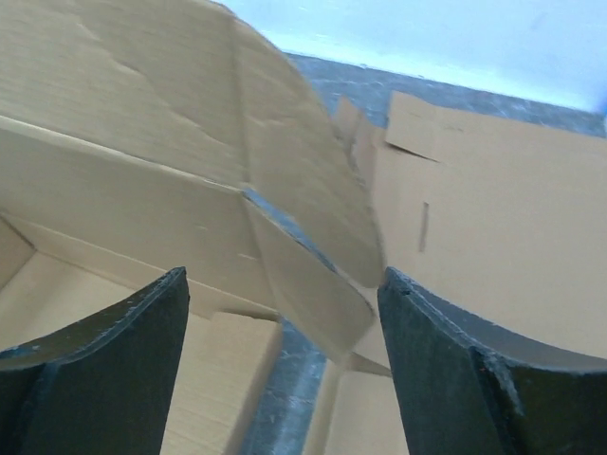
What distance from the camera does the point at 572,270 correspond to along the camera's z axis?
1.280 feet

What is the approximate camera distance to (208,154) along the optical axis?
14.4 centimetres

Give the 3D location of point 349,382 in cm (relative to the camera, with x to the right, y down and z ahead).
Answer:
(3.4, 11.6, 30.7)

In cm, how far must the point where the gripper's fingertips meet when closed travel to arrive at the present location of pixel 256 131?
5.3

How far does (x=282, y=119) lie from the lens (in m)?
0.121

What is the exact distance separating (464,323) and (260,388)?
22.9cm

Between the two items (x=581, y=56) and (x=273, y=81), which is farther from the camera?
(x=581, y=56)

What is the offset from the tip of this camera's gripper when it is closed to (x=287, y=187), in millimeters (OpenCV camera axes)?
(2, -31, -8)

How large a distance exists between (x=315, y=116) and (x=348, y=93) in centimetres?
42.8

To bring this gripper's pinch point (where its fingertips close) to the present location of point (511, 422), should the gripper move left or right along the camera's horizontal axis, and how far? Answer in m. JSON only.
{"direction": "right", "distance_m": 0.037}

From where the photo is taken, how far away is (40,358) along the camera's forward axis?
6.6cm

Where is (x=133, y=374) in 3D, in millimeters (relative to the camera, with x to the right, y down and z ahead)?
(-37, 32, 87)

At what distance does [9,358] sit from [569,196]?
496 mm

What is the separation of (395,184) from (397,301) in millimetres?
331

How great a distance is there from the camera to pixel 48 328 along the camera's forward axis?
1.112 feet

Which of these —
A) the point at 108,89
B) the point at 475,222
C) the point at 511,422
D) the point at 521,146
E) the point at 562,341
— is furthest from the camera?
the point at 521,146

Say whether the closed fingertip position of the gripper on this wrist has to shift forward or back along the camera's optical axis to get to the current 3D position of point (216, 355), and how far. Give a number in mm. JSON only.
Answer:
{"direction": "forward", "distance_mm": 128}

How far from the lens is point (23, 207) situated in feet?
0.937

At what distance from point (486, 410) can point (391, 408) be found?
0.271 meters

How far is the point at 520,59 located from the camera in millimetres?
519

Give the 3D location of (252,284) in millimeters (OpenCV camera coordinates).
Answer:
(-31, 35, 251)

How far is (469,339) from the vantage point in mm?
83

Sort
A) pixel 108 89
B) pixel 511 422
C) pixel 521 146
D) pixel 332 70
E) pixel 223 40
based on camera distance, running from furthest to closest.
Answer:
pixel 332 70, pixel 521 146, pixel 108 89, pixel 223 40, pixel 511 422

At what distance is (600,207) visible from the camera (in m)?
0.431

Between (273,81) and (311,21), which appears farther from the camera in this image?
(311,21)

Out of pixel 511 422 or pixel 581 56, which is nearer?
pixel 511 422

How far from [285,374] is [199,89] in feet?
0.860
